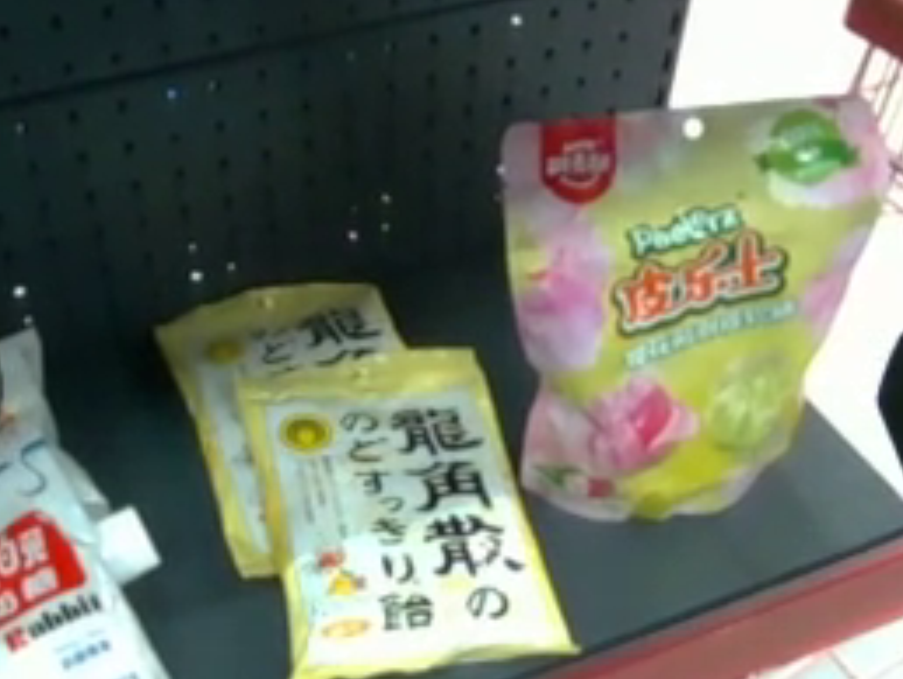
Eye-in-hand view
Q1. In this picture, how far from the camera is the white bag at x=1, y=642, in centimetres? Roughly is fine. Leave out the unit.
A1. 50

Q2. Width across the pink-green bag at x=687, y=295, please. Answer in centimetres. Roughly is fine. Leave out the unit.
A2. 16

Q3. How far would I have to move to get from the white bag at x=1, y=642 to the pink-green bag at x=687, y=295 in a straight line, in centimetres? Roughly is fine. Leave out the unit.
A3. 34

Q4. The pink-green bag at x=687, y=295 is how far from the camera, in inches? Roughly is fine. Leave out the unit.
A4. 20

